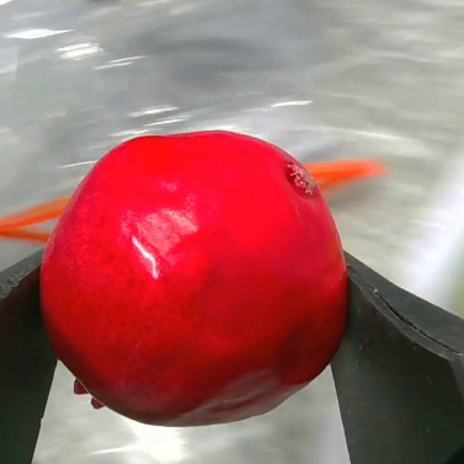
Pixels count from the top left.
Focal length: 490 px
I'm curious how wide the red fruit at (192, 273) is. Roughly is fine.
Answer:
3 in.
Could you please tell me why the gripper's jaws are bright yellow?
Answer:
The gripper's jaws are actually black or dark grey, not bright yellow.
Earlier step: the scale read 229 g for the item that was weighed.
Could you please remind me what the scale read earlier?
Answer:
It read 229 g.
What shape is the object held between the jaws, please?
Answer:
It is roughly round, with a slightly uneven outline.
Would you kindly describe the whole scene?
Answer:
A shiny, round red object that looks like a fruit, possibly a pomegranate, is held between two dark gripper jaws. Behind it is a blurry, greyish, reflective surface, with some orange strips visible on either side of the object.
